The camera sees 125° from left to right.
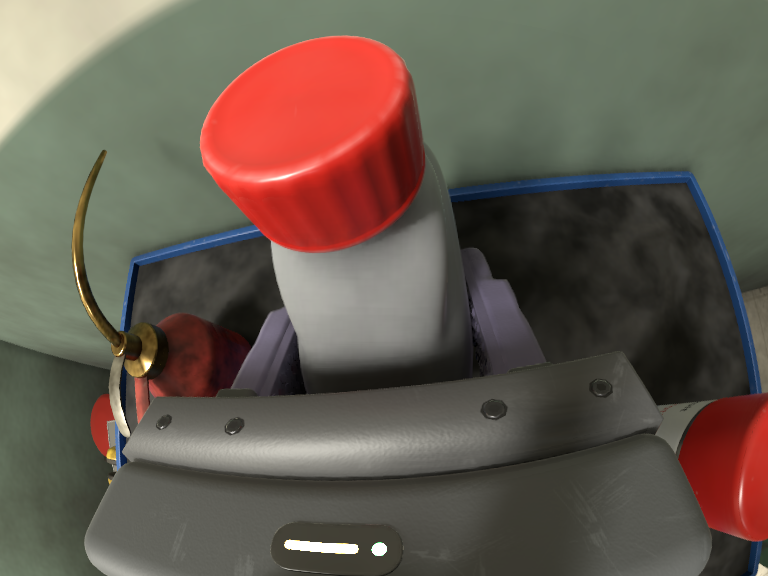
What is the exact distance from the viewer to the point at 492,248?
29.6 cm

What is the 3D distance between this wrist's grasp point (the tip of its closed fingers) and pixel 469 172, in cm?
18.8

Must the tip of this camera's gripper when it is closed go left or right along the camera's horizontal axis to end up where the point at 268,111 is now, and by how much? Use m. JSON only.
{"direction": "left", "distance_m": 0.022}

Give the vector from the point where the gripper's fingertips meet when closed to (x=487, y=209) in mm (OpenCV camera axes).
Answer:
(92, -69, 157)

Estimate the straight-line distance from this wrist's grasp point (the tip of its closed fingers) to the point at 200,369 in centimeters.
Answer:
16.4

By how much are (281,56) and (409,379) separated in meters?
0.079

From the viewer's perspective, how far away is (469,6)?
0.480 ft

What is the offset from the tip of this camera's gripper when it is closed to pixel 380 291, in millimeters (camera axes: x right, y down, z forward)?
(-4, 4, -76)

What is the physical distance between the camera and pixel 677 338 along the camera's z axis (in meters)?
0.236

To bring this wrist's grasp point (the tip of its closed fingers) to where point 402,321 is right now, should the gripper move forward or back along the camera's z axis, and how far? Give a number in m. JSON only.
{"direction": "back", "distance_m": 0.073}

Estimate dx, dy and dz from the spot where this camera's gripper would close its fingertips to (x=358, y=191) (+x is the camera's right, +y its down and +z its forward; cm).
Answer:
(-0.7, -1.1, -10.1)

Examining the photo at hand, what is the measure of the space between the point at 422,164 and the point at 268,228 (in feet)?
0.101

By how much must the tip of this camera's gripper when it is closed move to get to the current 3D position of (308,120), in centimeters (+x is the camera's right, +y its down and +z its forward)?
(-1.4, -2.2, -10.5)

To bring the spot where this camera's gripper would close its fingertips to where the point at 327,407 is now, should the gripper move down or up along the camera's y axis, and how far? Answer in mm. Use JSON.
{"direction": "down", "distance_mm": 27}

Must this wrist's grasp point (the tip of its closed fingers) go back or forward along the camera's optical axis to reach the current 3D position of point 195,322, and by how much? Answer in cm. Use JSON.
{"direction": "forward", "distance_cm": 8.7}

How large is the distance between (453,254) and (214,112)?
0.250 ft

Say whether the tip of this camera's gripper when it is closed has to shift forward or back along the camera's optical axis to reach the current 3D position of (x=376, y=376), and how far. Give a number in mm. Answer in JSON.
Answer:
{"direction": "back", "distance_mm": 66}

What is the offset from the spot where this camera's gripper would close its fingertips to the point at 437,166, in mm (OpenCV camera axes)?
(16, -40, -33)

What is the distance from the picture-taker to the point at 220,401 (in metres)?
0.070

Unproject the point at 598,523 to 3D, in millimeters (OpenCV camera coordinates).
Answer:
(29, 31, 33)
